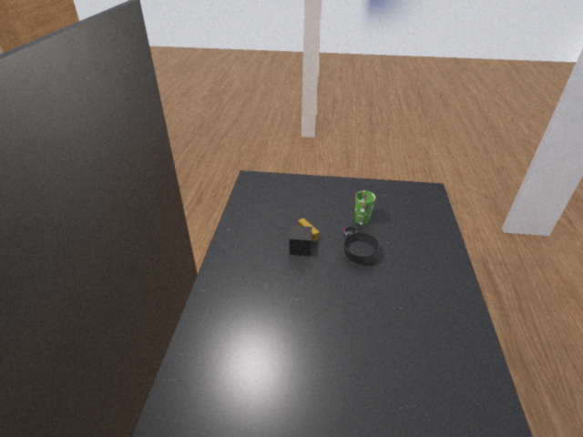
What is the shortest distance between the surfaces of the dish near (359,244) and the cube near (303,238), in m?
0.09
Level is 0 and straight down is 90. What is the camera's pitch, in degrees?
39
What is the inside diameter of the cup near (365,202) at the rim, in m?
0.05
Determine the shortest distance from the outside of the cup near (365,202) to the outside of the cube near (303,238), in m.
0.16
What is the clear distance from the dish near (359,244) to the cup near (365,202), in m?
0.07
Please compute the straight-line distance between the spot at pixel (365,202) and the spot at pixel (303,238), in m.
0.21
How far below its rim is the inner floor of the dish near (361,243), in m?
0.03
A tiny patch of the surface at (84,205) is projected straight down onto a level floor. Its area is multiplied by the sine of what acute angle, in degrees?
0
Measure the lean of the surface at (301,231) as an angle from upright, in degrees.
90
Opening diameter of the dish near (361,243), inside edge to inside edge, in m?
0.09
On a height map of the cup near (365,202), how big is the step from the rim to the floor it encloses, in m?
0.08
